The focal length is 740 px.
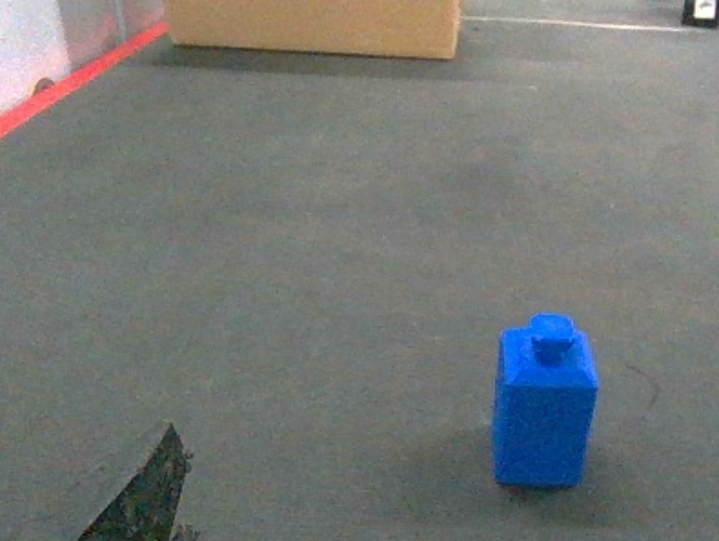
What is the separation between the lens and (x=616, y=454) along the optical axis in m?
0.394

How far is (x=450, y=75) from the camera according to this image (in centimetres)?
109.7

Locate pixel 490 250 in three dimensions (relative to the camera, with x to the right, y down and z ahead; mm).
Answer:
(110, -17, 611)

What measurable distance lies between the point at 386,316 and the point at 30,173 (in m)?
0.445

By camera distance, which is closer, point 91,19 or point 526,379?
point 526,379

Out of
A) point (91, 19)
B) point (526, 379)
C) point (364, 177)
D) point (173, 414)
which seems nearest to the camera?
point (526, 379)

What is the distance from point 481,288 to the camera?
0.558 meters

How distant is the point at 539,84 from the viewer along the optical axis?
1.062m

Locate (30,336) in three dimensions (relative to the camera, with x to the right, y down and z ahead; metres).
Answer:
(-0.220, 0.045, 0.521)

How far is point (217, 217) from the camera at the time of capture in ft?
2.230

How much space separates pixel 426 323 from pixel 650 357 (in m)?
0.154

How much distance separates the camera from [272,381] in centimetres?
46.5

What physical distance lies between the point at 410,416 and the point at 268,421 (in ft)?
0.270

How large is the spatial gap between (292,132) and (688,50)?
809mm

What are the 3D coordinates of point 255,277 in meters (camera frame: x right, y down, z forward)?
(-0.079, 0.006, 0.582)

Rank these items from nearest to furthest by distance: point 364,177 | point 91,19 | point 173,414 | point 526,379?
point 526,379 < point 173,414 < point 364,177 < point 91,19

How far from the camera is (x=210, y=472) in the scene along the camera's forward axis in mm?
401

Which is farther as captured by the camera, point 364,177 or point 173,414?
point 364,177

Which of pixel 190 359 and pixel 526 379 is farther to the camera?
pixel 190 359

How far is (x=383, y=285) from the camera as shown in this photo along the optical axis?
56.5 centimetres

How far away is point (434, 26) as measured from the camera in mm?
1146

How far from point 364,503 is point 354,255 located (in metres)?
0.268

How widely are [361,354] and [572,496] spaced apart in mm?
171
